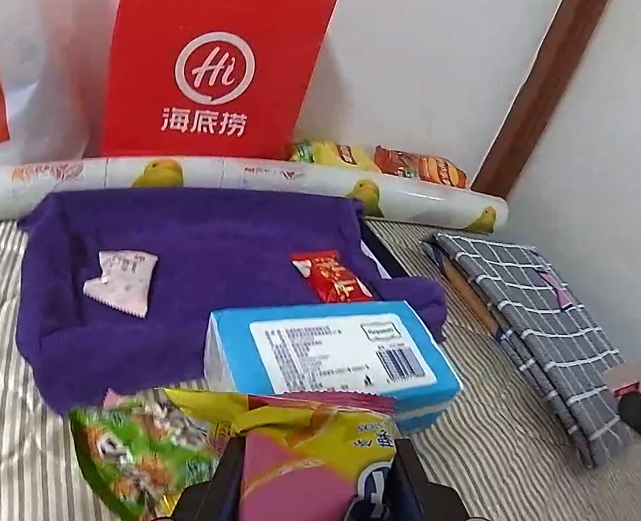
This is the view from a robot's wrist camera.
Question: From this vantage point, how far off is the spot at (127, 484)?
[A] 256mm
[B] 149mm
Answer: [B]

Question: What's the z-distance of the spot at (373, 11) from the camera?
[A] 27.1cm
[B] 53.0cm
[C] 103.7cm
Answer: [B]

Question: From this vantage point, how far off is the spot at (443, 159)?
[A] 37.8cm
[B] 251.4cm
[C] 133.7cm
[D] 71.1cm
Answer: [D]

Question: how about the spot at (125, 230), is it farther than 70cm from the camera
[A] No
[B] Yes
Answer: [A]

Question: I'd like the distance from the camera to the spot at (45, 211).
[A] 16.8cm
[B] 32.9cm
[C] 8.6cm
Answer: [B]

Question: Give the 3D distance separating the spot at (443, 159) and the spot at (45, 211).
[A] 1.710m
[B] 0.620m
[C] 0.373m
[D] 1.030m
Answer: [B]

